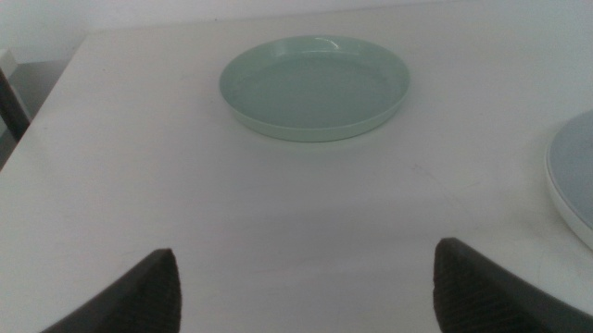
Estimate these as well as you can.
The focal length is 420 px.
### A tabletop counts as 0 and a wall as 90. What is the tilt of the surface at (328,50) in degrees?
35 deg

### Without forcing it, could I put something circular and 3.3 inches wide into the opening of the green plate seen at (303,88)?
Yes

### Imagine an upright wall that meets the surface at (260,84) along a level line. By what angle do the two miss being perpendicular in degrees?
1 deg

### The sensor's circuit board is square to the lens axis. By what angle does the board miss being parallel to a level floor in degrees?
50 deg

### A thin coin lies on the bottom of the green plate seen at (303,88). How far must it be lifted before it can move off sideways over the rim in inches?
0.6 inches

